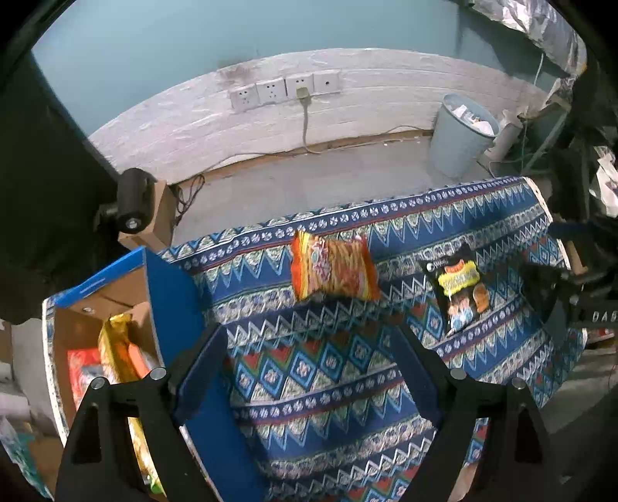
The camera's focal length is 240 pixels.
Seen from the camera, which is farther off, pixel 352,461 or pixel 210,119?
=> pixel 210,119
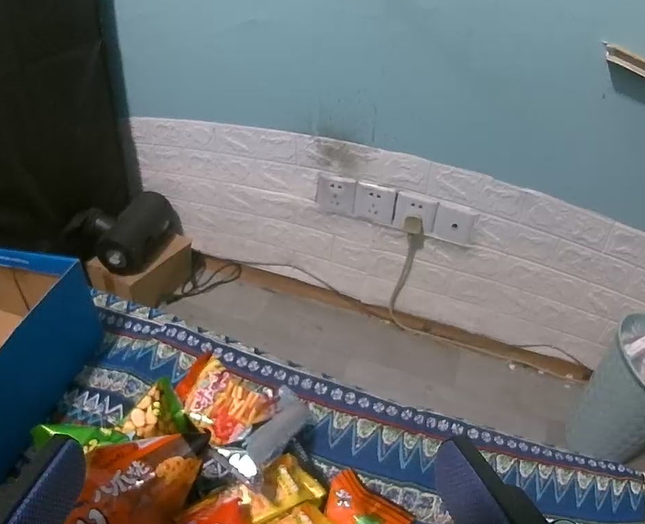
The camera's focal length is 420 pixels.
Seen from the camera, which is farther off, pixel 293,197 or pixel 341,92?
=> pixel 293,197
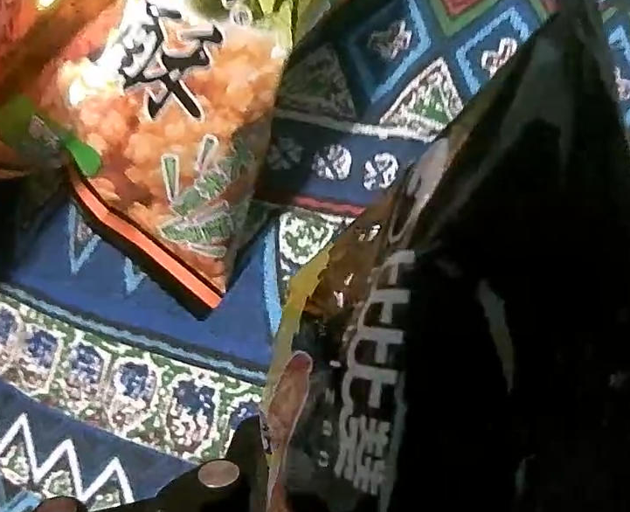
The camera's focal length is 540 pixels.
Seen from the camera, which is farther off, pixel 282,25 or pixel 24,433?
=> pixel 24,433
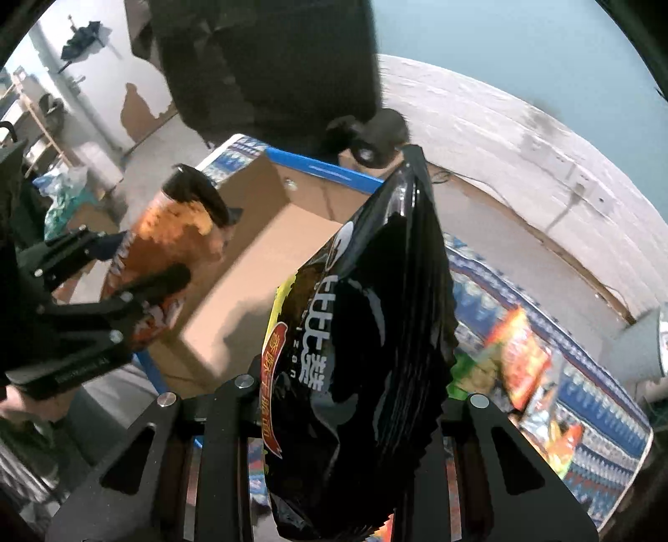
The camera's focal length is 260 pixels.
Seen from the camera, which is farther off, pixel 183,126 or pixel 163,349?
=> pixel 183,126
